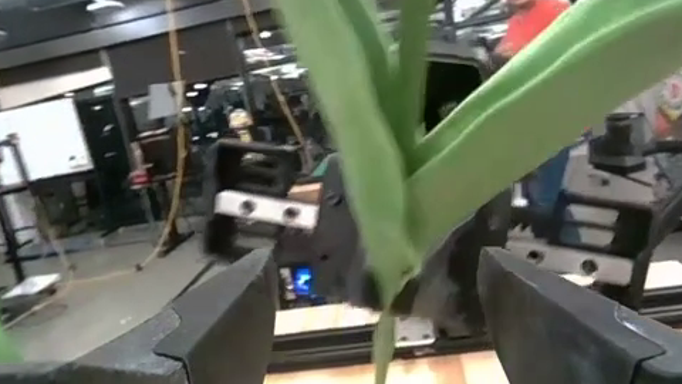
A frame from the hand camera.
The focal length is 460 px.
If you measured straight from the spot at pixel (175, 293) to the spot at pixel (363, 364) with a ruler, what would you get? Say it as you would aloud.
three thousand eighty-five millimetres

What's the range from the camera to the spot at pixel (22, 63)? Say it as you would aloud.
four thousand eight hundred nine millimetres

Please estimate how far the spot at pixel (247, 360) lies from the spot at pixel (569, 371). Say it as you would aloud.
fifty-three millimetres

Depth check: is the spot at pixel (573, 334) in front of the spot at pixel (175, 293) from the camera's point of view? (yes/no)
yes

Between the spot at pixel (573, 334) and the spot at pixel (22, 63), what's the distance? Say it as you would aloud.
six thousand sixteen millimetres

